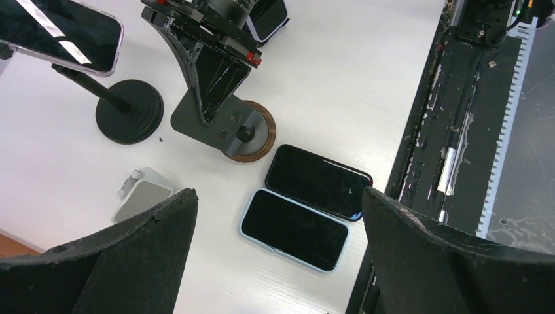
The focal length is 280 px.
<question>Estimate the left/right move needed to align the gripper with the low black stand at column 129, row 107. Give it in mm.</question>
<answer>Left 247 mm</answer>
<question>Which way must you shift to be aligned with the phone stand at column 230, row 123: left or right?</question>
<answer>Left</answer>
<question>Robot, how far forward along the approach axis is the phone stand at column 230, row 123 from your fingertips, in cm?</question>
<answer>17.7 cm</answer>
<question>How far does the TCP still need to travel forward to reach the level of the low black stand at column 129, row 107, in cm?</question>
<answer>27.9 cm</answer>
